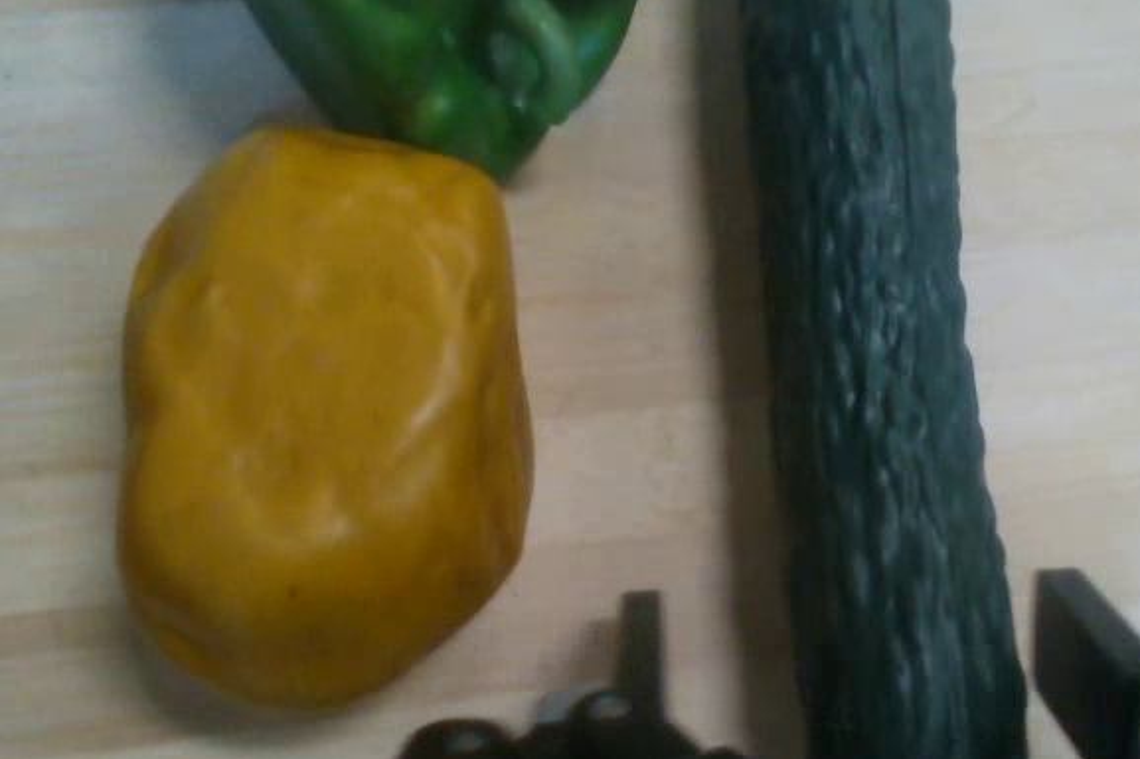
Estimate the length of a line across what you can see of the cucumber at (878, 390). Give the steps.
Real span: about 3.3 cm
Edge pixels: (771, 402), (975, 380)
Span in the image = sqrt((975 - 771)^2 + (402 - 380)^2) = 205 px
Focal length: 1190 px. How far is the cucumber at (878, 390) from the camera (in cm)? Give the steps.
Depth = focal length * real span / span in the image = 1190 * 3.3 / 205 = 19.2 cm
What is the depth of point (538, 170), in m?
0.23
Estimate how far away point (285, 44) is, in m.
0.20
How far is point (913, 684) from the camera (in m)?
0.17
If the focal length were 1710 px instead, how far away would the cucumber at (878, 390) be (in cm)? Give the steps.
Depth = focal length * real span / span in the image = 1710 * 3.3 / 205 = 27.5 cm
